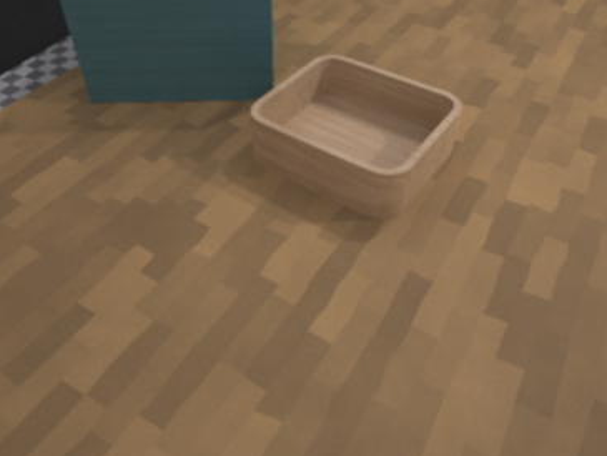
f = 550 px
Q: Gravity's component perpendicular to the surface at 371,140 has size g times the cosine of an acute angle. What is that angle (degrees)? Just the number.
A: 0
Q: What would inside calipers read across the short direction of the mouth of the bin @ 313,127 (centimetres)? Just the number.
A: 6.8
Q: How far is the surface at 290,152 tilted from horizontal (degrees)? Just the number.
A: 90
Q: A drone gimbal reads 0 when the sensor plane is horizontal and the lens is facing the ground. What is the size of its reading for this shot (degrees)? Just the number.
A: 44
